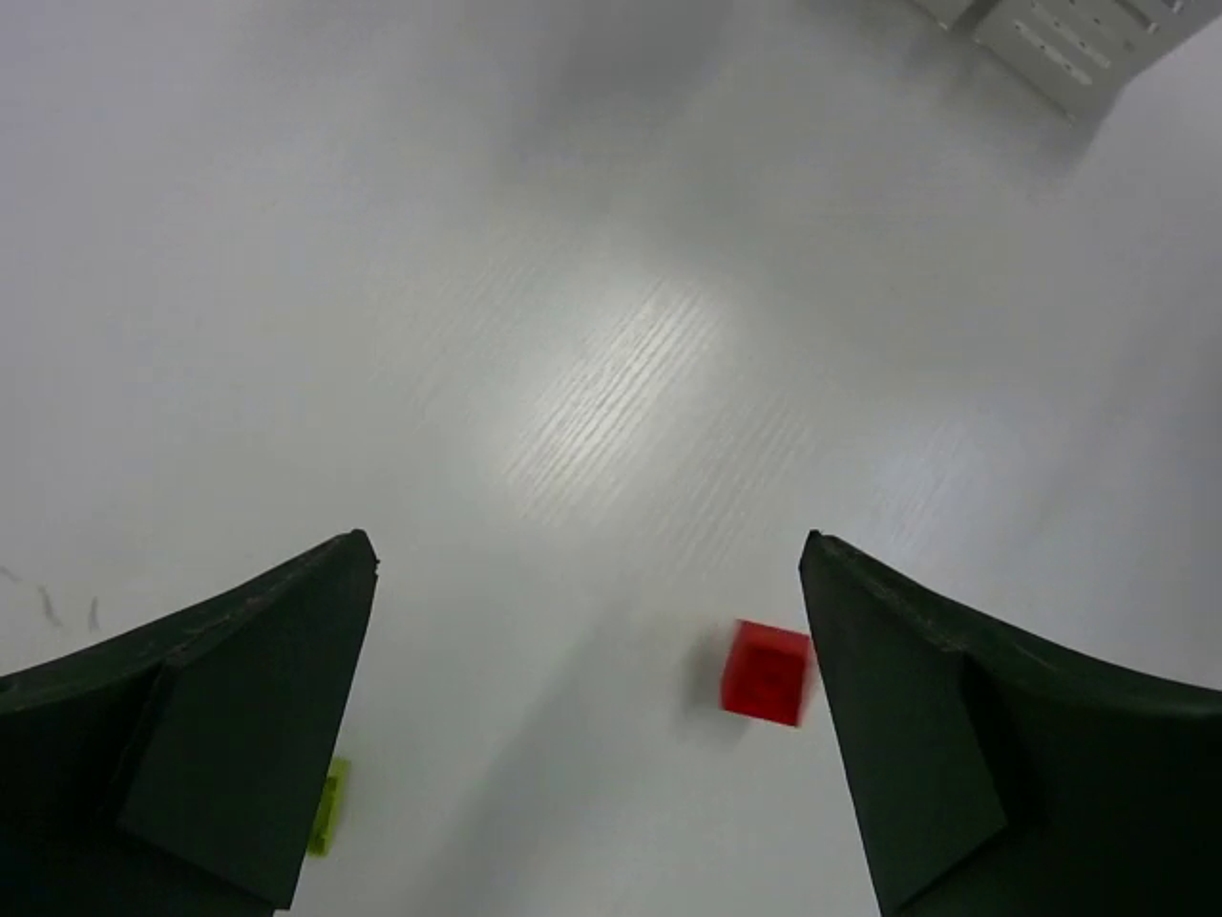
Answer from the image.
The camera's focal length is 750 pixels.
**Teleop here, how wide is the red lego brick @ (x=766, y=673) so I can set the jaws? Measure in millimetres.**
Around 32 mm

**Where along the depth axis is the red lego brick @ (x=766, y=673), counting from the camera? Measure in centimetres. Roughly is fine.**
Around 30 cm

